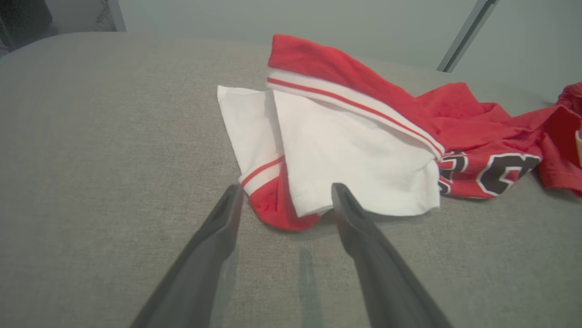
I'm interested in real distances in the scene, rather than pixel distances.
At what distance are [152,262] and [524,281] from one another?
25.8cm

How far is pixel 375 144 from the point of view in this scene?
173mm

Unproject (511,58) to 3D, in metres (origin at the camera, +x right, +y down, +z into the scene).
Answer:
(0.741, -0.387, 0.706)

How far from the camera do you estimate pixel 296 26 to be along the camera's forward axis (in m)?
0.617

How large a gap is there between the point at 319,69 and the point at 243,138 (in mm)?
83

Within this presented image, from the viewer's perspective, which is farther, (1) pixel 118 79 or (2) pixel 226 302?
(1) pixel 118 79

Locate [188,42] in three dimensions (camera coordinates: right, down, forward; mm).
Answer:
(-146, -188, 316)

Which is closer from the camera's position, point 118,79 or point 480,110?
point 118,79

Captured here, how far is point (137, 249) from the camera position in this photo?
0.429 feet

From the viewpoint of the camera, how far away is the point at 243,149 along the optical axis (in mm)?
182

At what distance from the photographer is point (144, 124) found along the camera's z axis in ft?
0.617

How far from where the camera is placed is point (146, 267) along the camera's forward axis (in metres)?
0.126

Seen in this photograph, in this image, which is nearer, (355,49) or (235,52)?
(235,52)

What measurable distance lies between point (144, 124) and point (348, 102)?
172 mm

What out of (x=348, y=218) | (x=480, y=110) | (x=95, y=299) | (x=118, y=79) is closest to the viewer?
(x=348, y=218)

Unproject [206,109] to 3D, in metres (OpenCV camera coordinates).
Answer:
(-0.079, -0.061, 0.212)

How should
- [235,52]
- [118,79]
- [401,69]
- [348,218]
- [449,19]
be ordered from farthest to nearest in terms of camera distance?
[449,19]
[401,69]
[235,52]
[118,79]
[348,218]

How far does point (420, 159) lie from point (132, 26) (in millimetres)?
790

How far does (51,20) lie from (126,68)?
5.677 ft

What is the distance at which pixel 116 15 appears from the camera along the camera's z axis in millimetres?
575

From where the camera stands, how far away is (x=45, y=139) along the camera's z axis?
0.166 meters

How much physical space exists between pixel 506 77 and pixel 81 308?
1172 mm

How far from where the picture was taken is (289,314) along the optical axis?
0.125 metres
